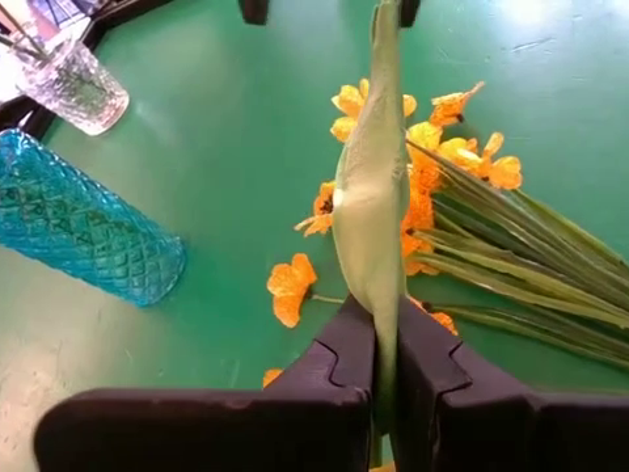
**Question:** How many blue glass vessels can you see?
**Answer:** Just one.

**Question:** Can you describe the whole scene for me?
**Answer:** A dark gripper holds a pale green, leaf-like or bud-like piece above a green surface. Bright orange flowers with long green stems are spread out beneath it, and a textured blue glass vessel and a clear glass with something in it are off to the left.

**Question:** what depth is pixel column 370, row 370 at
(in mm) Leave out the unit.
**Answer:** 67

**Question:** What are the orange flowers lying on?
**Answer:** The orange flowers are lying on a green tabletop.

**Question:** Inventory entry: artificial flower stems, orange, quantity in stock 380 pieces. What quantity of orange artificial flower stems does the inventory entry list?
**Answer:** The entry lists 380 pieces in stock.

